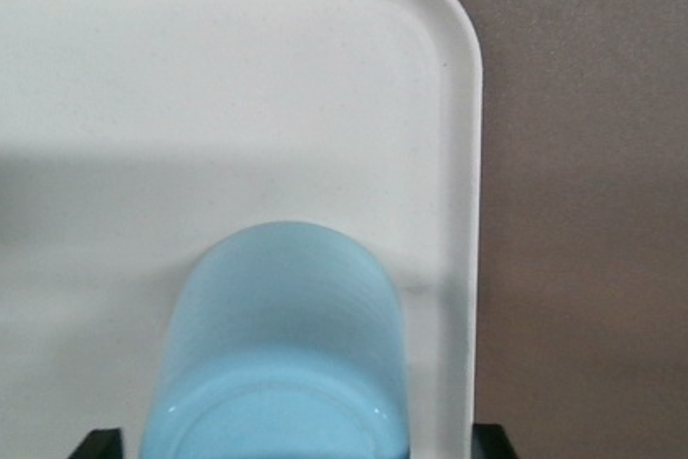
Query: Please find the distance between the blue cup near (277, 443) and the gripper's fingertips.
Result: 4.4 centimetres
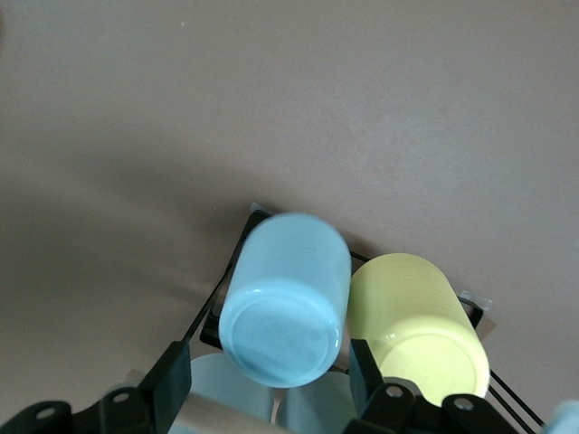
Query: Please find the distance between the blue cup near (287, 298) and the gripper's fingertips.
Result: 2.8 centimetres
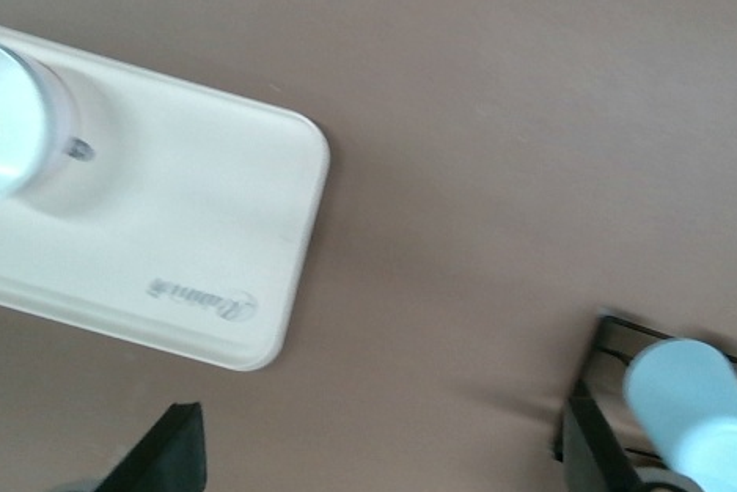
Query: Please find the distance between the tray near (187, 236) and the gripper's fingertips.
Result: 38.2 centimetres
